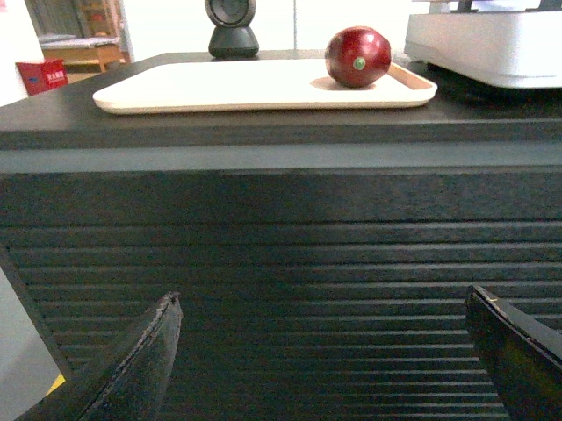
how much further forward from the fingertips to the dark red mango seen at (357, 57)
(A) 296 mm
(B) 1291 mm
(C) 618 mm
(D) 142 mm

(A)

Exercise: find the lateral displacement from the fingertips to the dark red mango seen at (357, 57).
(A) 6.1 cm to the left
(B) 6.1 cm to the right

(B)

